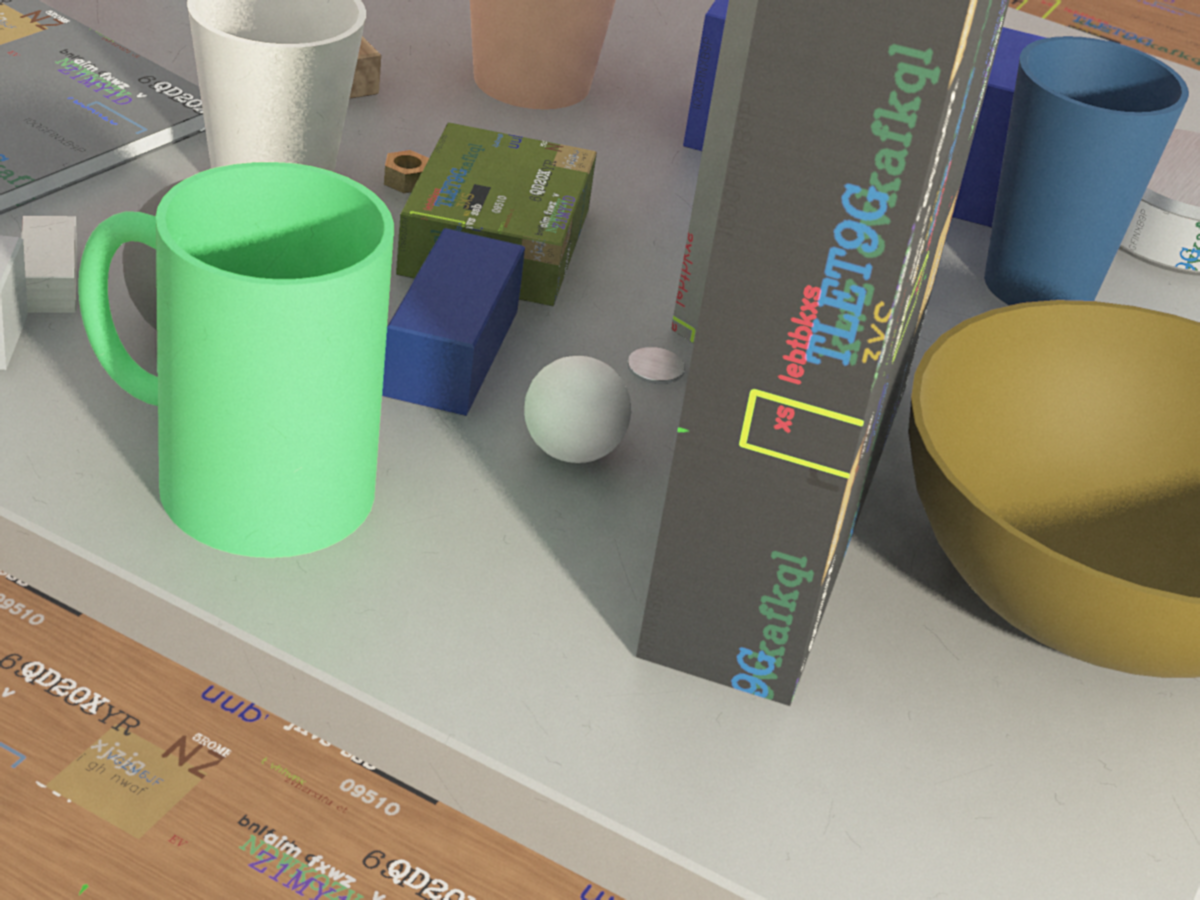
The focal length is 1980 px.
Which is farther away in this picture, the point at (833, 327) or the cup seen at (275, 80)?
The cup seen at (275, 80)
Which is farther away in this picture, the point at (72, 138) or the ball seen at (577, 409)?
The point at (72, 138)
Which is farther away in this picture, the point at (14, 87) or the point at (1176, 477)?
The point at (14, 87)
